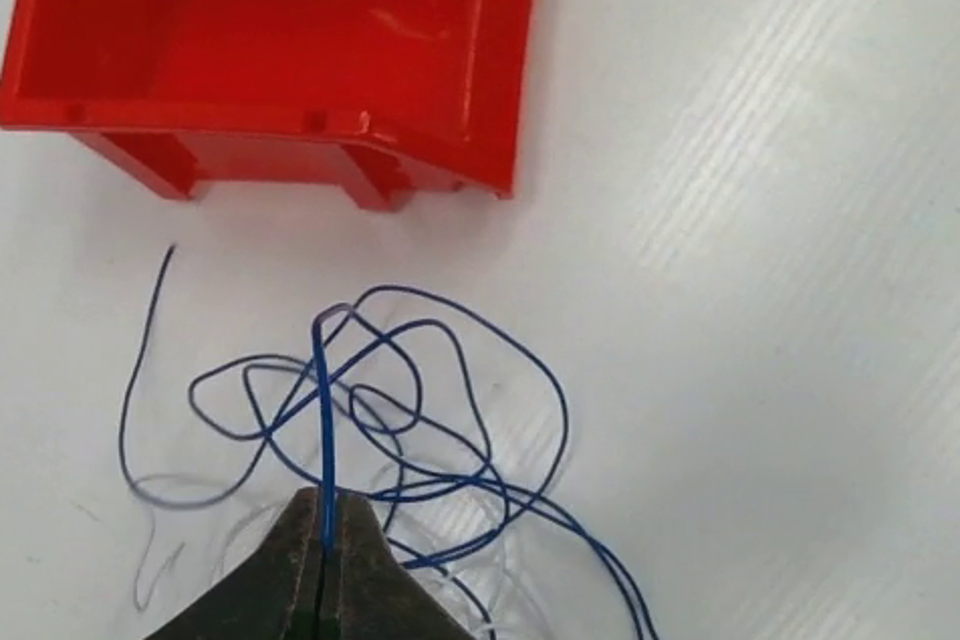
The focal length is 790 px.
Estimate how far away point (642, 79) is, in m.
0.290
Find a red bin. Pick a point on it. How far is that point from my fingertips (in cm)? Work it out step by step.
Where the fingertips would meet: pixel (333, 505), depth ~ 14.9 cm
Red bin: pixel (347, 55), depth ~ 32.2 cm
Forward = object depth - fingertip depth = 32.2 - 14.9 = 17.3 cm
Right of the fingertips ~ -0.1 cm
Down from the fingertips ~ -16.5 cm
Straight-line distance = sqrt(forward**2 + right**2 + down**2) = sqrt(17.3**2 + (-0.1)**2 + (-16.5)**2) = 23.9 cm
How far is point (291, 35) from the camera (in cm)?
33.0
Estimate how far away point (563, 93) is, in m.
0.298
